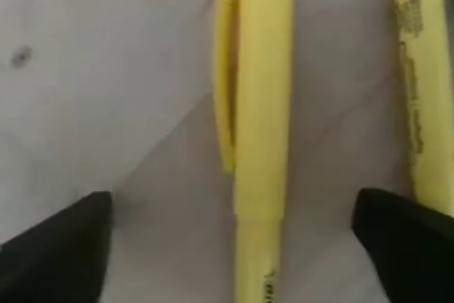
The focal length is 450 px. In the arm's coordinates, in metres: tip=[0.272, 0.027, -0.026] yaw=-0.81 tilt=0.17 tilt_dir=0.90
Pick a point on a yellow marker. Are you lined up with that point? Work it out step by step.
Yellow marker: pixel (257, 173)
Spot straight below the gripper: (235, 206)
Gap right in the picture: about 0.004 m
Gap up in the picture: about 0.013 m
Picture right, in the arm's axes = (cos(yaw), sin(yaw)) = (cos(-0.81), sin(-0.81)) = (0.689, -0.724)
Picture up, in the arm's axes = (-sin(yaw), cos(yaw)) = (0.724, 0.689)
Move = gap right * picture right + gap up * picture up = 0.004 * (0.689, -0.724) + 0.013 * (0.724, 0.689) = (0.012, 0.006) m
Target = tip + move = (0.272, 0.027) + (0.012, 0.006) = (0.284, 0.033) m
Distance to move = sqrt(0.012^2 + 0.006^2) = 0.013 m
Lined up (within 0.02 m)? 0.013 < 0.02, so yes
